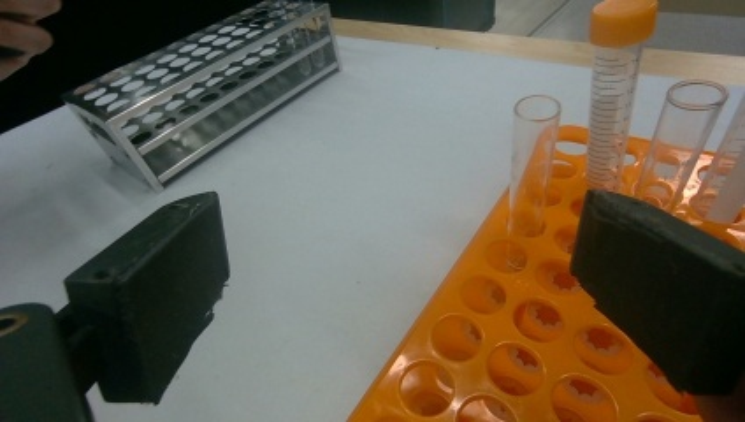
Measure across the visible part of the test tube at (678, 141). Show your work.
Actual size ≈ 1.6 cm
Edge pixels: (655, 131), (700, 151)
Apparent size = sqrt((700 - 655)^2 + (151 - 131)^2) = 49 px
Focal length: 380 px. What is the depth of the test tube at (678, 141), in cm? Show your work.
Depth = focal length * actual size / apparent size = 380 * 1.6 / 49 = 12.4 cm
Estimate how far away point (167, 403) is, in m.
0.20
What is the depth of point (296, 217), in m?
0.28
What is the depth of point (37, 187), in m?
0.37
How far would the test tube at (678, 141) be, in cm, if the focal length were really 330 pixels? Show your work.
Depth = focal length * actual size / apparent size = 330 * 1.6 / 49 = 10.8 cm
